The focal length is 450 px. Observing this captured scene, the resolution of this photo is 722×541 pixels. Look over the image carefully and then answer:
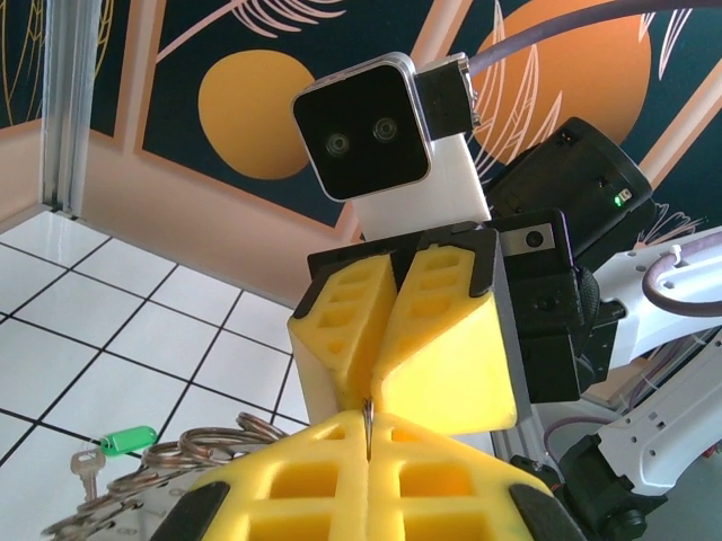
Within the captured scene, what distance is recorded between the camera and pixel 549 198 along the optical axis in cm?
21.4

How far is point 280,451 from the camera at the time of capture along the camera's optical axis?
74mm

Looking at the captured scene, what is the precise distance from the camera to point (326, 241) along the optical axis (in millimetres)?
710

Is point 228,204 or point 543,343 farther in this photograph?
point 228,204

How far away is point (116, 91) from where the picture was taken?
0.617 metres

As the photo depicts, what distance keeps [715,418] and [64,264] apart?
72.2cm

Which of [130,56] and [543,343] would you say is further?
[130,56]

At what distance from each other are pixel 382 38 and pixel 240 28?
182 mm

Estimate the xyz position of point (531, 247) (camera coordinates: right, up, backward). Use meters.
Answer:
(0.064, 0.009, -0.164)

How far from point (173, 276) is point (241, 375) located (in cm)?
19.2

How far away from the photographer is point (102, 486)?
37.7cm

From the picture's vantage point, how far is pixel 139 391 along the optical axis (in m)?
0.462

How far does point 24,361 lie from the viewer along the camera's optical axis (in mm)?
437

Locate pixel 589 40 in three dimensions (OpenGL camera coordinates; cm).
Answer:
(28.2, 28.5, -54.0)

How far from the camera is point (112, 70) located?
602mm

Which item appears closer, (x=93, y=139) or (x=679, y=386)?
(x=679, y=386)

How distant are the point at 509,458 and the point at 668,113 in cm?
50.3
